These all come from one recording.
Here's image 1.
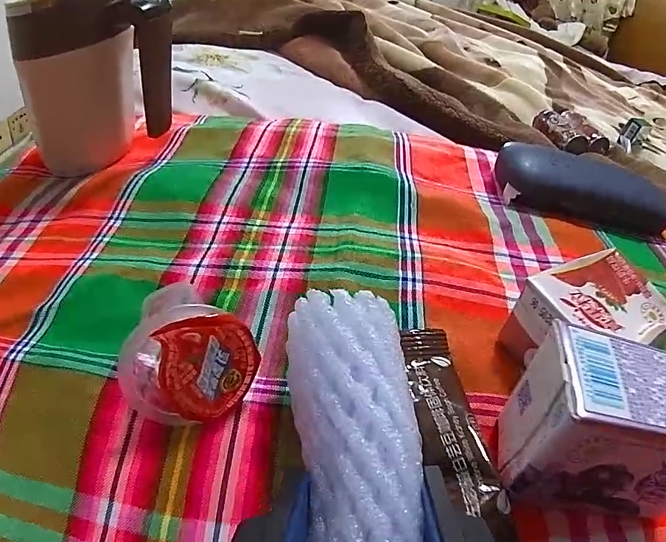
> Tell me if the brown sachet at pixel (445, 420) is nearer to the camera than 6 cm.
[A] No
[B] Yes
[A]
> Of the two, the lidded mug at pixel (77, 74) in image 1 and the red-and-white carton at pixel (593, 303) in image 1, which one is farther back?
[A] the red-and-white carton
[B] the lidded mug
[B]
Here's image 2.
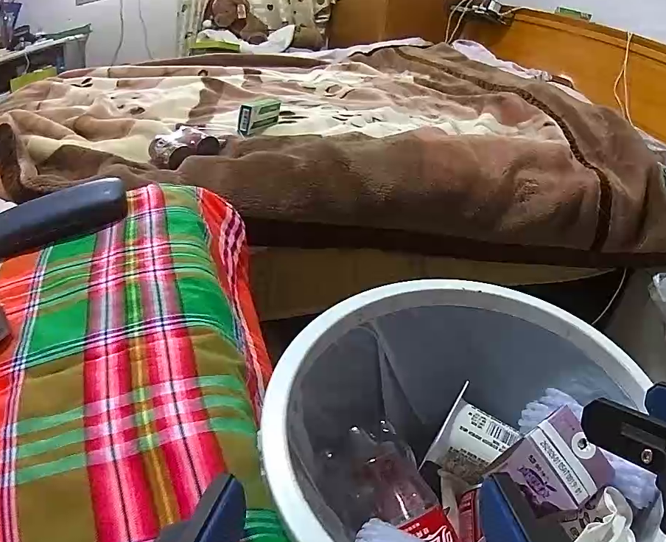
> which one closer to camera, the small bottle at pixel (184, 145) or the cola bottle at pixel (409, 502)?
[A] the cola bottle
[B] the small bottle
[A]
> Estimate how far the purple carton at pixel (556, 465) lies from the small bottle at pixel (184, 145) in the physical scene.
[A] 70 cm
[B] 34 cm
[A]
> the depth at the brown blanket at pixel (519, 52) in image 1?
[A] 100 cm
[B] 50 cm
[A]
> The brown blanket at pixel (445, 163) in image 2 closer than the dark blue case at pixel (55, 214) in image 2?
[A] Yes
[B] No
[B]
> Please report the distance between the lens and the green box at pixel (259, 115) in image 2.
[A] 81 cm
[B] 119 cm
[A]
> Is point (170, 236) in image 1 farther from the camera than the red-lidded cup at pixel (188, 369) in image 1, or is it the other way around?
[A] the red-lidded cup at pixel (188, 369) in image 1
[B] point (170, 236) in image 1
[B]
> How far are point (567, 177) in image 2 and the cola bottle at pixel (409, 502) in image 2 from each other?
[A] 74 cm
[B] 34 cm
[A]
